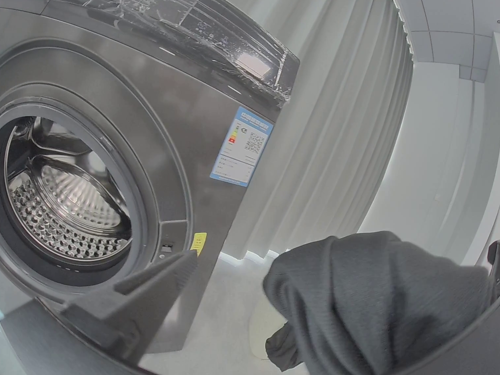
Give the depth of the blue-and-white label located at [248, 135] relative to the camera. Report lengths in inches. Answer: Estimated at 9.8 inches.
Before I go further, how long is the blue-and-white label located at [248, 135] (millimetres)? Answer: My estimate is 109 millimetres.
